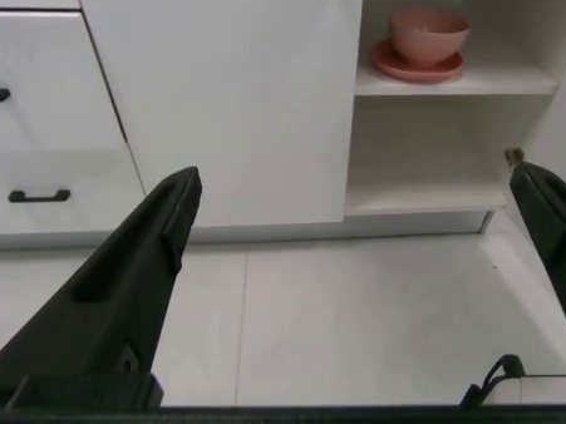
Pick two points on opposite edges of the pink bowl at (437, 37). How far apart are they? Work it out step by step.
Actual size ≈ 12.8 cm
Edges: (390, 37), (464, 37)
Size in pixels = 464 − 390 = 74 px
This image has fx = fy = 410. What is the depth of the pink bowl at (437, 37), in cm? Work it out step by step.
Depth = focal length × actual size / size in pixels = 410 × 12.8 / 74 = 70.9 cm
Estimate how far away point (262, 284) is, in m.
0.88
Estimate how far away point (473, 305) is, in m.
0.87
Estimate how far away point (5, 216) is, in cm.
79.8
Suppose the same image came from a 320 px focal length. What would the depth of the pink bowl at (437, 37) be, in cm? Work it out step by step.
Depth = focal length × actual size / size in pixels = 320 × 12.8 / 74 = 55.4 cm
